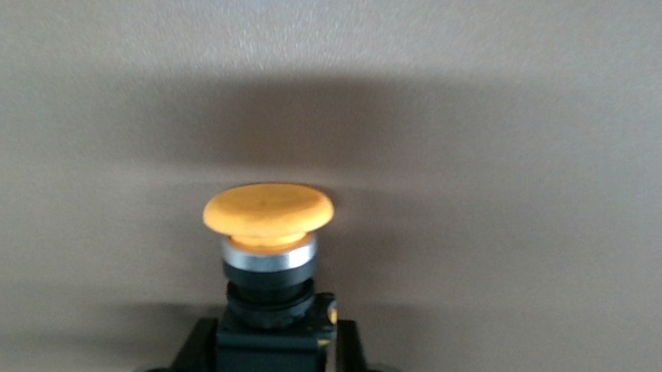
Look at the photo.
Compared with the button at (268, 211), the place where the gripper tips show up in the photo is lower.
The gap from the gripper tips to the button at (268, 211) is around 2.5 inches.
